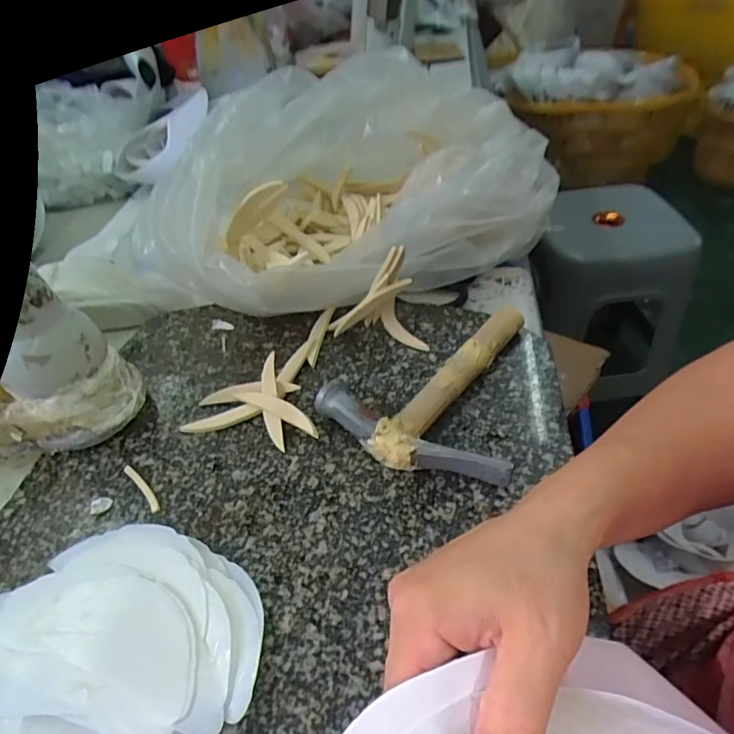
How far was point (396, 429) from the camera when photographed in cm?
34.1

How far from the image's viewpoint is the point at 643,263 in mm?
1114

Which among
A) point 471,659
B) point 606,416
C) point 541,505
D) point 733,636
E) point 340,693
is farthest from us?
point 606,416

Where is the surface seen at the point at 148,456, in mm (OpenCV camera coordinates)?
(-159, 65, 371)

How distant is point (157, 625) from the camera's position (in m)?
0.274

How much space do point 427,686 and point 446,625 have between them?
21 millimetres

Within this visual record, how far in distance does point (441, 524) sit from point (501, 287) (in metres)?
0.291

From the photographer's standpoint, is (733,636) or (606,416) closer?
(733,636)

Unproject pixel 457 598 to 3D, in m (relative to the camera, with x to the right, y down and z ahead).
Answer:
(0.031, 0.079, 0.174)

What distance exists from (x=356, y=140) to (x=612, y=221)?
2.870 ft

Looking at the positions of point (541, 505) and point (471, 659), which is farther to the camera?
point (541, 505)

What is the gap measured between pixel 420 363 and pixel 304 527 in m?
0.168

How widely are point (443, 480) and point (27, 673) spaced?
0.251m

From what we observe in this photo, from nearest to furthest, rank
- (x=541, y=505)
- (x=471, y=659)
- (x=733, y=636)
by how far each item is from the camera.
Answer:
1. (x=471, y=659)
2. (x=541, y=505)
3. (x=733, y=636)

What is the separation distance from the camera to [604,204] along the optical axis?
1.202m

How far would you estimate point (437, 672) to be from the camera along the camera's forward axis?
172 millimetres

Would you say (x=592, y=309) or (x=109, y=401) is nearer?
(x=109, y=401)

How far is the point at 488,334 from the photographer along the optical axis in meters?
0.415

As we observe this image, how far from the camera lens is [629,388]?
1.265 m

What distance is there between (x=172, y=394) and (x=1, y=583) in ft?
0.542

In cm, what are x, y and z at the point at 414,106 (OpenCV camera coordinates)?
(6.1, -33.2, 65.4)

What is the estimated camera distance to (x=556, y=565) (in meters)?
0.180

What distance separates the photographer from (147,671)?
256mm
